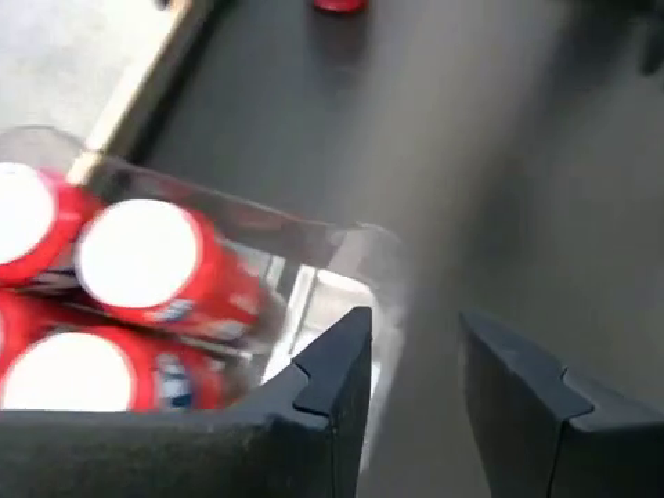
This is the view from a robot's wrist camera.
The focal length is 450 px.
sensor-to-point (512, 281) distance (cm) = 33
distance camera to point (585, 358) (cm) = 31
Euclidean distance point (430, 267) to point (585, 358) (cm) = 13
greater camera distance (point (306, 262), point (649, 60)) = point (306, 262)
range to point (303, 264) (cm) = 35
